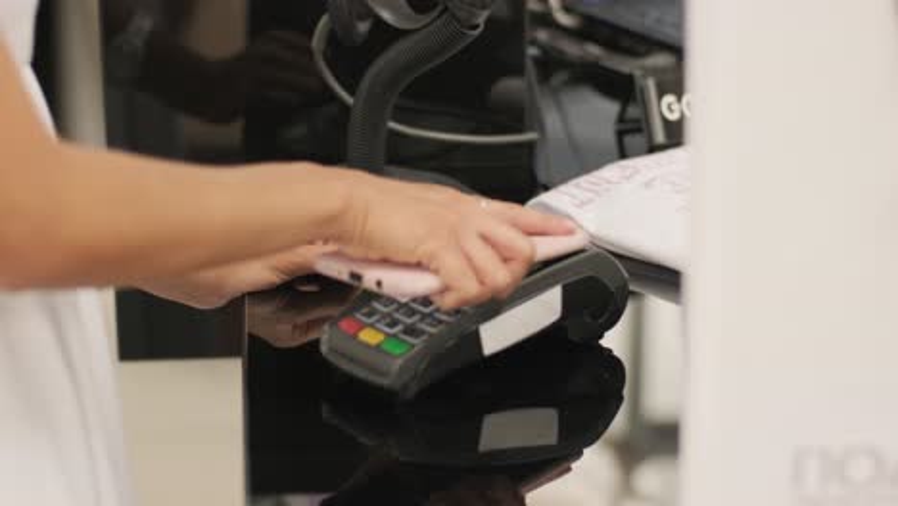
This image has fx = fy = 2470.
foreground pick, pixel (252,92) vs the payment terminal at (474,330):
The payment terminal at (474,330).
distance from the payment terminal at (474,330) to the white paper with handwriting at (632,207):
0.7 ft.
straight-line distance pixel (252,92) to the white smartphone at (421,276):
1.6 ft.
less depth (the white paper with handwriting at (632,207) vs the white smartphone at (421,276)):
The white smartphone.
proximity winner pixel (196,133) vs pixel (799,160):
Pixel (799,160).
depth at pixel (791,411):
3.2 ft.
